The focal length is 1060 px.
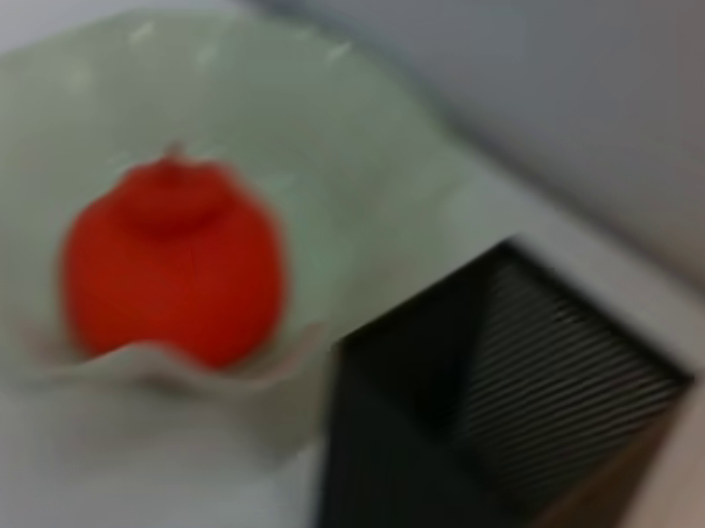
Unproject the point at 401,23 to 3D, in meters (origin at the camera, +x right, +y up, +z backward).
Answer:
(0.024, 0.120, -0.536)

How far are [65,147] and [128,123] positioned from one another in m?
0.032

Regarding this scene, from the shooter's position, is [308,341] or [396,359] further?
[308,341]

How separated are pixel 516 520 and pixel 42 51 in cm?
31.8

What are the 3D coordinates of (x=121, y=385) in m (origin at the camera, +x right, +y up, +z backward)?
(-0.089, -0.047, -0.408)

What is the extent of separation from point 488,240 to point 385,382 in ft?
0.607

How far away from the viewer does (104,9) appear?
0.593m

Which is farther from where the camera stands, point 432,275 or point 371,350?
point 432,275

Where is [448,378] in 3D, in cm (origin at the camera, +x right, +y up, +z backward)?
(3.1, -3.7, -34.1)

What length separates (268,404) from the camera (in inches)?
16.00

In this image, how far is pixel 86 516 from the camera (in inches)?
14.42

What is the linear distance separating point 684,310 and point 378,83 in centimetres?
16.5

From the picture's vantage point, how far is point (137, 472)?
1.250ft

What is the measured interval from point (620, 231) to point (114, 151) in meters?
0.235

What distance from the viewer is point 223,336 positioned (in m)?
0.390

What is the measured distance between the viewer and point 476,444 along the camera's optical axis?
1.216 feet

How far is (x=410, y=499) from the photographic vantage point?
0.935 feet

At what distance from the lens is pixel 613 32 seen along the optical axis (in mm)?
447

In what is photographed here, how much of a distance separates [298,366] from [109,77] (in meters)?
0.196

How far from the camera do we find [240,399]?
0.408 m

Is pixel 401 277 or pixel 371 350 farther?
pixel 401 277

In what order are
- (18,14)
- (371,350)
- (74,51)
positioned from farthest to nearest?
1. (18,14)
2. (74,51)
3. (371,350)

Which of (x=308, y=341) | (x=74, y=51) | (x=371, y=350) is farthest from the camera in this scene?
(x=74, y=51)
